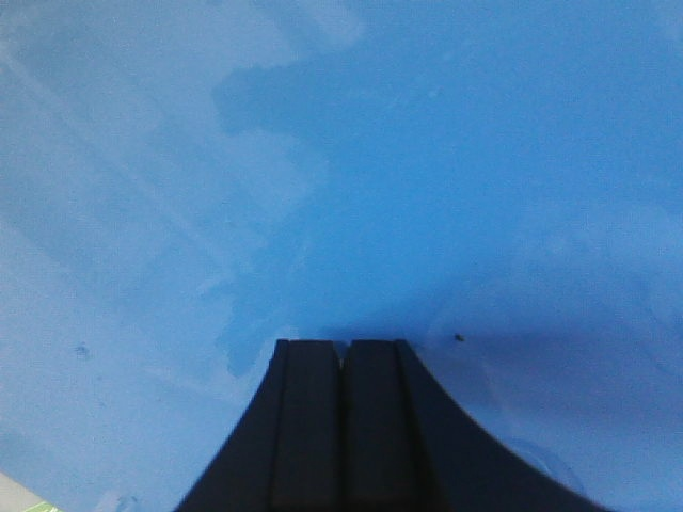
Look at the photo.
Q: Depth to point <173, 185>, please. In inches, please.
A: Roughly 4.3 in.
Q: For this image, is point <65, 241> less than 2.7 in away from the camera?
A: Nope.
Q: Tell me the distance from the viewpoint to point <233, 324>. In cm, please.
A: Roughly 11.9 cm.
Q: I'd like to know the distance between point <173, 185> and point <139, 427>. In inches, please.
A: Roughly 2.6 in.
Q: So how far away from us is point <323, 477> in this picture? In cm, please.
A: Roughly 7.1 cm.
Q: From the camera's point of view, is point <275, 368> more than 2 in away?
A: Yep.
